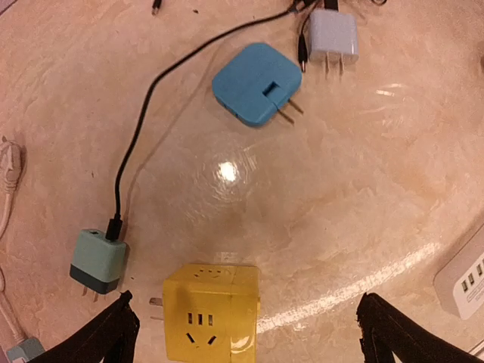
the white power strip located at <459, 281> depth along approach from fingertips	1.8 inches.
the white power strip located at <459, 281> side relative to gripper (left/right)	Right.
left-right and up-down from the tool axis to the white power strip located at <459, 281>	7.2 inches right and 2.4 inches down.
